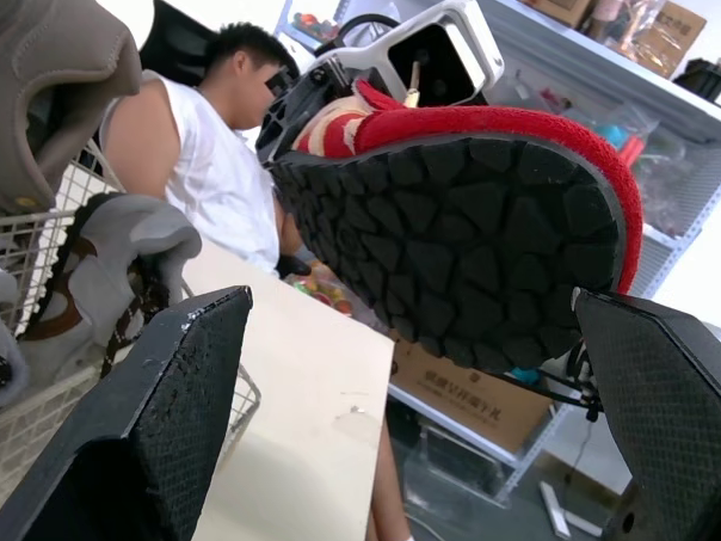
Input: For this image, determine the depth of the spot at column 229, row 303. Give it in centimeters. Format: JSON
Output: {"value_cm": 9.0}
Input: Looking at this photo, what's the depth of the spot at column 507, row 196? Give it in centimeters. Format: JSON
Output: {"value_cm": 10.7}
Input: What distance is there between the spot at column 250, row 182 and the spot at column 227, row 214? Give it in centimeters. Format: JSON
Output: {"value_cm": 13.4}
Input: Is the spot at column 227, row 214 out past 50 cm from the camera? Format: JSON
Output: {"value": true}
